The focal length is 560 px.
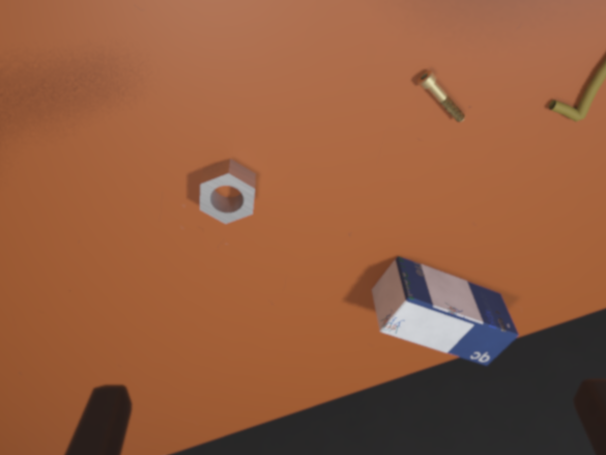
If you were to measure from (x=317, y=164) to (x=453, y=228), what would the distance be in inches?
4.17

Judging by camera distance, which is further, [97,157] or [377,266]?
[377,266]

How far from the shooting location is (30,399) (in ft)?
1.565

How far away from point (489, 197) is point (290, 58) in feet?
0.518

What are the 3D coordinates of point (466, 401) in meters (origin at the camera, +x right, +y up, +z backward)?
(0.216, -0.229, -0.744)

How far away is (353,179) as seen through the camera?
35.3cm

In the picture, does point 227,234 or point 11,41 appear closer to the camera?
point 11,41

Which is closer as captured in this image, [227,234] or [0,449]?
[227,234]

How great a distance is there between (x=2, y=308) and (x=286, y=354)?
21.6 cm

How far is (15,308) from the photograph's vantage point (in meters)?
0.410

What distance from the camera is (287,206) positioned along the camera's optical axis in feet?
1.193

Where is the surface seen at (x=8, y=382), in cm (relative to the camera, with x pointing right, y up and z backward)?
(-24.4, -12.9, -46.2)

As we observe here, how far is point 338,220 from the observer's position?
1.220 feet

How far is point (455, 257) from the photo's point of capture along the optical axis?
396mm

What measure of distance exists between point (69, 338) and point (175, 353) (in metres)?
0.082

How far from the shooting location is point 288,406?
0.497 meters

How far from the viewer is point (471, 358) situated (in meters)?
0.399
